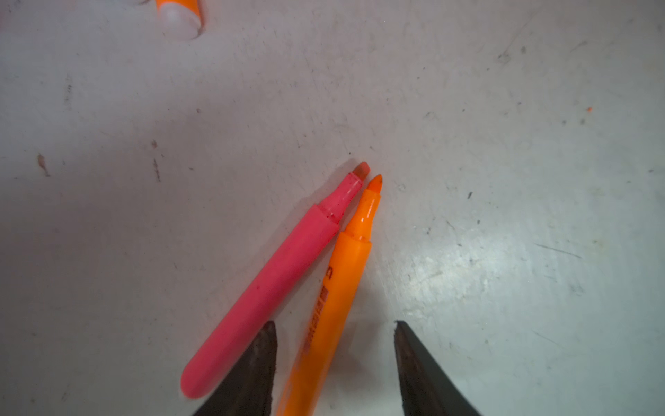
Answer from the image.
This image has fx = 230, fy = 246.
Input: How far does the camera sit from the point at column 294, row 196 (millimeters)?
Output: 107
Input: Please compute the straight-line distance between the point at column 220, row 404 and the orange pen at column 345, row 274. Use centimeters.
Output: 5.3
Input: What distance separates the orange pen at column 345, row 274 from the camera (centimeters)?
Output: 9.5
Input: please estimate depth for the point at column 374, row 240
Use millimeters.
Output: 107
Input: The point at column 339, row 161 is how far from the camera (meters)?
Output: 0.105
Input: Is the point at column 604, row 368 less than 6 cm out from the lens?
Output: no
